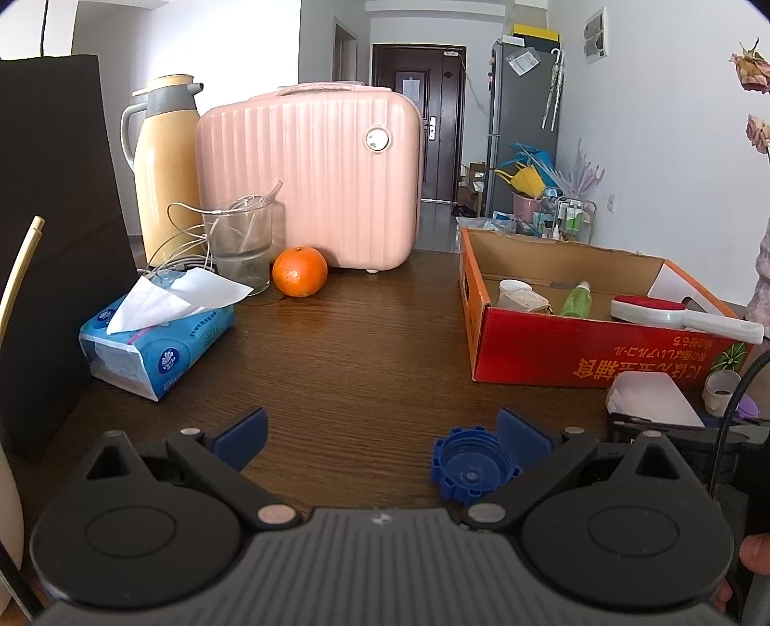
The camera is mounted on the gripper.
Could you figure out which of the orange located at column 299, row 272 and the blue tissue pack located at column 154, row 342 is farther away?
The orange
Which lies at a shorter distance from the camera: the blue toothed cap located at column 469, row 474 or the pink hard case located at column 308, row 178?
The blue toothed cap
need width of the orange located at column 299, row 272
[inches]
Around 2.5 inches
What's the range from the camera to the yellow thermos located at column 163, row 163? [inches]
Around 16.8 inches
